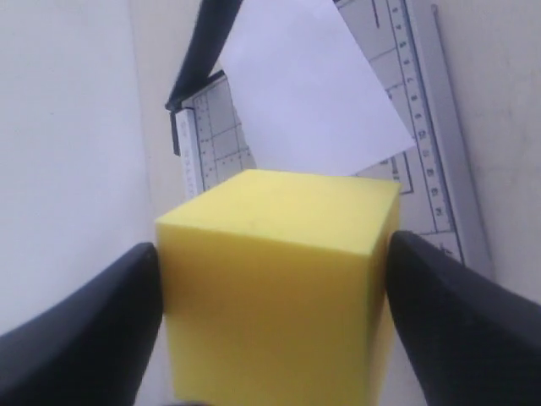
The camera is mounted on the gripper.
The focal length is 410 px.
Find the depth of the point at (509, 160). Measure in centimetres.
22.3 centimetres
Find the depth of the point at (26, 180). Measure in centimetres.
39.9 centimetres
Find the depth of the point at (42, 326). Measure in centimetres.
7.4 centimetres
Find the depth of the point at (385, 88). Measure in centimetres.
23.5 centimetres
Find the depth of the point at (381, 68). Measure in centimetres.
23.7 centimetres
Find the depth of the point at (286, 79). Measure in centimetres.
28.8 centimetres
